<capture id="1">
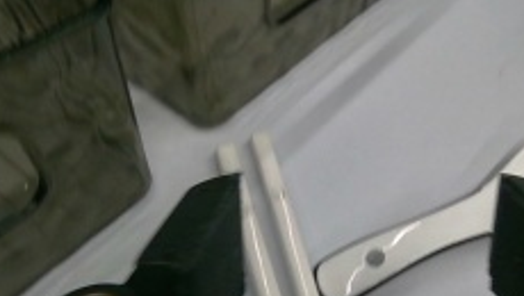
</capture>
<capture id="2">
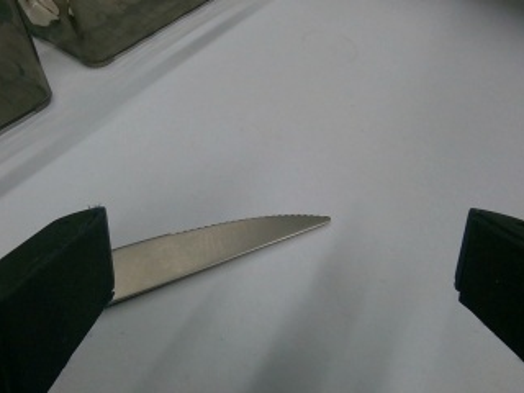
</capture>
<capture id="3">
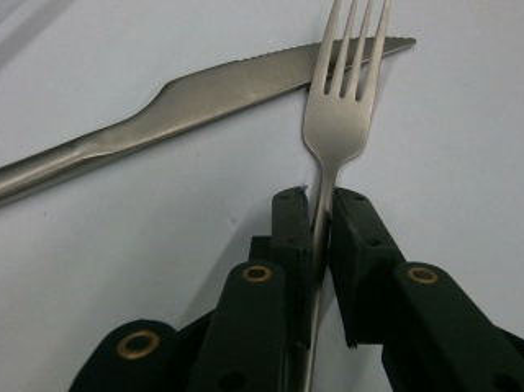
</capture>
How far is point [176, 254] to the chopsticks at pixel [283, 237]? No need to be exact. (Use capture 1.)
103 mm
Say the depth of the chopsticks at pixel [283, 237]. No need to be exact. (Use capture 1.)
173 mm
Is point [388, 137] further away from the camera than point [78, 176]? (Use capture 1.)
Yes
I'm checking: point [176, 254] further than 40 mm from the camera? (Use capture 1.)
Yes
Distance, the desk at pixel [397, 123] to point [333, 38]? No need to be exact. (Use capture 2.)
90 mm
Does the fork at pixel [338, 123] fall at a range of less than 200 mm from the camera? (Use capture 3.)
Yes
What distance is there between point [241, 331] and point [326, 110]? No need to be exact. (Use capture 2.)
139 mm
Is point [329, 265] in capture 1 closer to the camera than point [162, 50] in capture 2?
Yes
